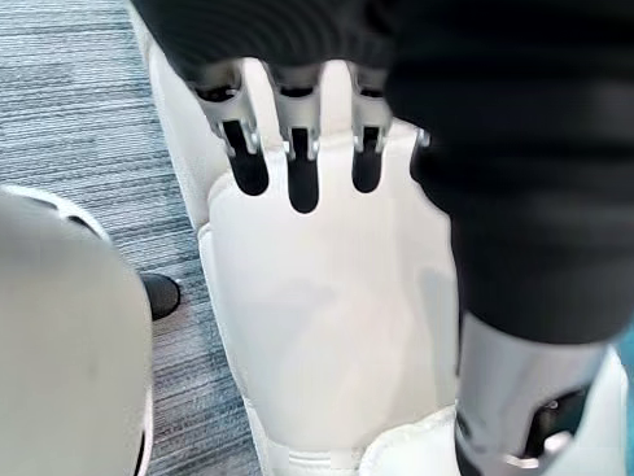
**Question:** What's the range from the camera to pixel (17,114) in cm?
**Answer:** 54.2 cm

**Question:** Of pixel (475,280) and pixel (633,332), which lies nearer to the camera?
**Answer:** pixel (475,280)

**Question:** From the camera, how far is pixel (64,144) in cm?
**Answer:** 55.1 cm

